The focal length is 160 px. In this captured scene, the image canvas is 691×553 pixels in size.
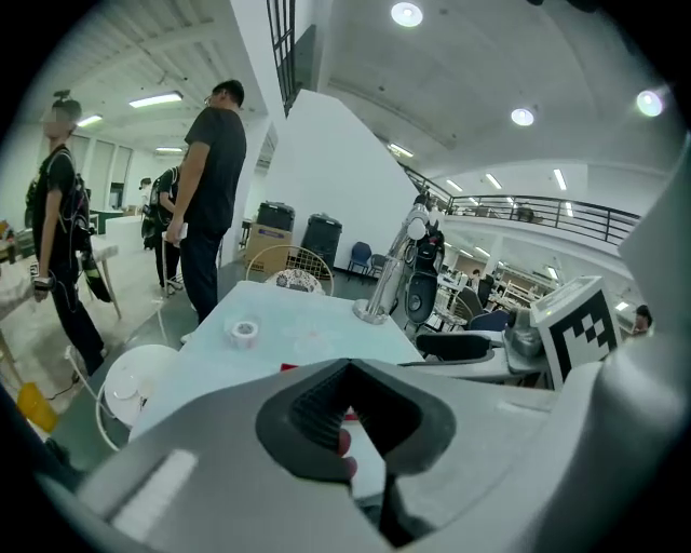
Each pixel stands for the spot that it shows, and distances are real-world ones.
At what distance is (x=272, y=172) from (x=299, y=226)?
1.149 meters

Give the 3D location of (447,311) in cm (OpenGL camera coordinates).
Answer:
(116.8, -39.6, -171.5)

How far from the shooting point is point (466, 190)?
4.394 metres

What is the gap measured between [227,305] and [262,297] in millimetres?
123

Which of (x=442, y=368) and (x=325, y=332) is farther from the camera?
(x=325, y=332)

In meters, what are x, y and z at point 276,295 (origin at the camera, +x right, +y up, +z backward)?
(-0.254, -0.063, -0.556)

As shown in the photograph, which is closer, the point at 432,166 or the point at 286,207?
the point at 286,207

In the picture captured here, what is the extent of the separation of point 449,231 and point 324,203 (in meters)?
4.089

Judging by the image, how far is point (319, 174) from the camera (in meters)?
2.743

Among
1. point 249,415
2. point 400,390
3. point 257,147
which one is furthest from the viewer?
point 257,147

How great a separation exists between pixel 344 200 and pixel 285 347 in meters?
3.152

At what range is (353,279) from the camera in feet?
10.969

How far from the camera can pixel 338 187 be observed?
2.905 meters

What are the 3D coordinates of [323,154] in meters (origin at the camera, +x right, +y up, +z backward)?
(-0.458, 2.328, -2.641)

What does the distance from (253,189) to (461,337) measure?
4204 millimetres

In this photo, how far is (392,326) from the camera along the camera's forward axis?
1.978 ft

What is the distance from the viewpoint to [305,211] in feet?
9.450

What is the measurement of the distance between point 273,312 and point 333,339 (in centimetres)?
19.5

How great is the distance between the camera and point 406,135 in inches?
170.89

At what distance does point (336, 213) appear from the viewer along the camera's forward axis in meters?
3.053

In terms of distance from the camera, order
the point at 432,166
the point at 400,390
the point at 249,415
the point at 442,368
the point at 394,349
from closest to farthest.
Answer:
the point at 249,415, the point at 400,390, the point at 442,368, the point at 394,349, the point at 432,166

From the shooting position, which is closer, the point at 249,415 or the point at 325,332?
the point at 249,415

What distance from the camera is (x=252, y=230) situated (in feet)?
6.847
